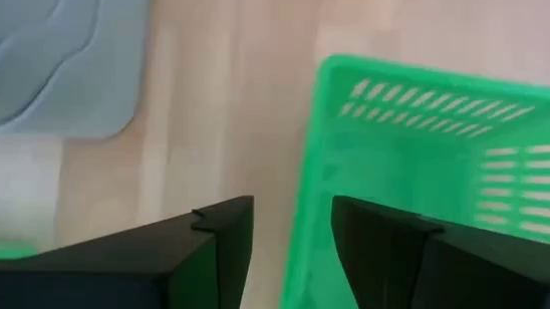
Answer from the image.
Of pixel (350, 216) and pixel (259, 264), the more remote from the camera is pixel (259, 264).
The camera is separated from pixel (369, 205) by 91 millimeters.
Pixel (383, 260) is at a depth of 73 millimeters.
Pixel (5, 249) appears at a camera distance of 169 millimeters.
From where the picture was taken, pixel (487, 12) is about 185 millimeters away.
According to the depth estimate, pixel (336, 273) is 172 millimeters from the camera.
